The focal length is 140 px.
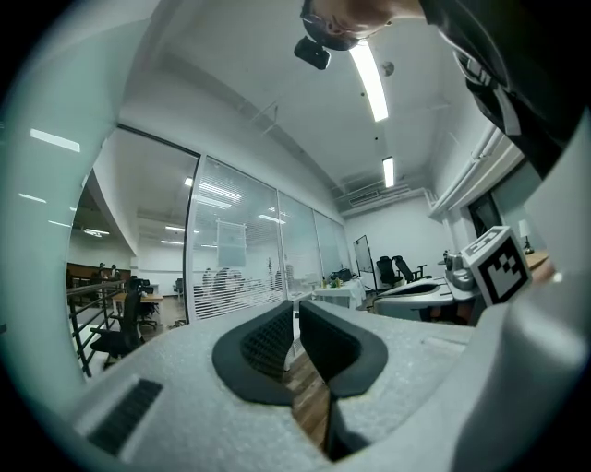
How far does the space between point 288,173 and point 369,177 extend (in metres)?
2.426

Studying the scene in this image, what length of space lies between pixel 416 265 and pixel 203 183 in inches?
193.18

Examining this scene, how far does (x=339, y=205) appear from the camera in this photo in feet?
13.877

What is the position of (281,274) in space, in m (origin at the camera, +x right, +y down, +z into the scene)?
(-0.198, 0.505, 1.735)

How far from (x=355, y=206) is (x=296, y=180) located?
221.7cm

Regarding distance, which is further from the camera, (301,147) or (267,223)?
(301,147)

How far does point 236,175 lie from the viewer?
1451 mm

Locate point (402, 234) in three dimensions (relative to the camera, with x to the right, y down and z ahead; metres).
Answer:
(3.044, -0.006, 3.478)

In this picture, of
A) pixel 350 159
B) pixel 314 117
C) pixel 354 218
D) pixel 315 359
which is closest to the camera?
pixel 315 359

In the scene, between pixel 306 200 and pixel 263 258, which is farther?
pixel 306 200

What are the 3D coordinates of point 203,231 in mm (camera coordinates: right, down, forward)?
(-800, -26, 1072)

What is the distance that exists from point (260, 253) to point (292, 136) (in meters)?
2.005

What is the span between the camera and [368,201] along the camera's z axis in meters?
3.662

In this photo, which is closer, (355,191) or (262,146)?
(262,146)

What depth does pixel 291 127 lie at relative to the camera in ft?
6.342

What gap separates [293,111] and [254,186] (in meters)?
1.311

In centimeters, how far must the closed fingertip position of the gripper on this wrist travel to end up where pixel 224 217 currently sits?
137.4

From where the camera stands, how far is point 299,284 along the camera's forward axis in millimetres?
1979

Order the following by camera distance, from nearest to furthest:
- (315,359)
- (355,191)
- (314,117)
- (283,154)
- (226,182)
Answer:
(315,359) < (226,182) < (314,117) < (283,154) < (355,191)

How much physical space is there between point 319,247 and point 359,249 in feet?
5.061

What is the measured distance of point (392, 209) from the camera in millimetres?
3647

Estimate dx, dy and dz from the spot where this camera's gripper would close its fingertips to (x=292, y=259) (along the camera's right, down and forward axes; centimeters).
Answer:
(-7.1, 29.8, 184.8)

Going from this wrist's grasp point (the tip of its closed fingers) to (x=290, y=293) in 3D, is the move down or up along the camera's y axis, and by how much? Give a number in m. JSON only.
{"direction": "down", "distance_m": 0.730}

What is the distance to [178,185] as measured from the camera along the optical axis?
1.183 m

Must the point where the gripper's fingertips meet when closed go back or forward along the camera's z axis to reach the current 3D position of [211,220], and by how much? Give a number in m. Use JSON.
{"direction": "forward", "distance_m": 1.043}

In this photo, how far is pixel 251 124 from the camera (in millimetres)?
1745

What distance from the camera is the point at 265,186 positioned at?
5.932 ft
